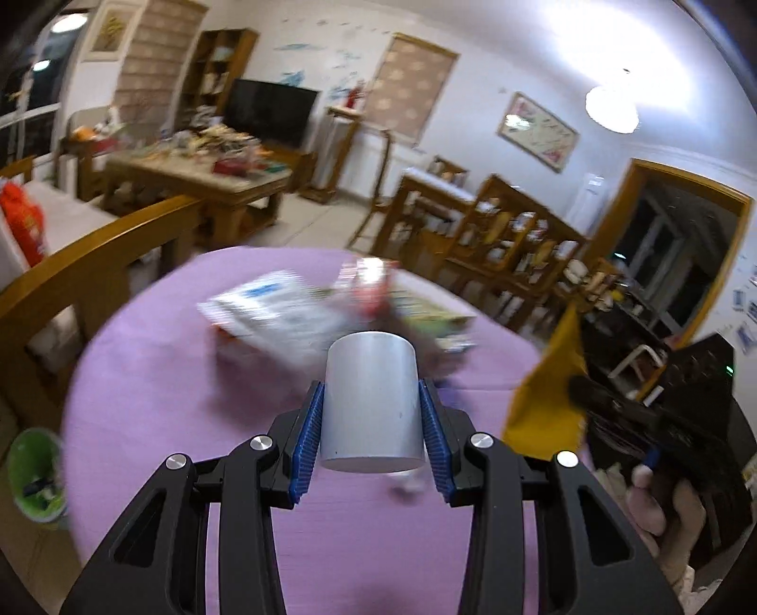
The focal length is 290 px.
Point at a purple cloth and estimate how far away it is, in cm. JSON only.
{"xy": [165, 402], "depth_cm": 17.6}
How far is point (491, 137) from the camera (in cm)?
291.6
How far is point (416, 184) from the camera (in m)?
1.827
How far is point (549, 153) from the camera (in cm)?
283.6
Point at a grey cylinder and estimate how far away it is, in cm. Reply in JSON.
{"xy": [372, 411], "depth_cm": 10.2}
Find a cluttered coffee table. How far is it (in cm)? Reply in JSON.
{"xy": [199, 170], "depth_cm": 144.9}
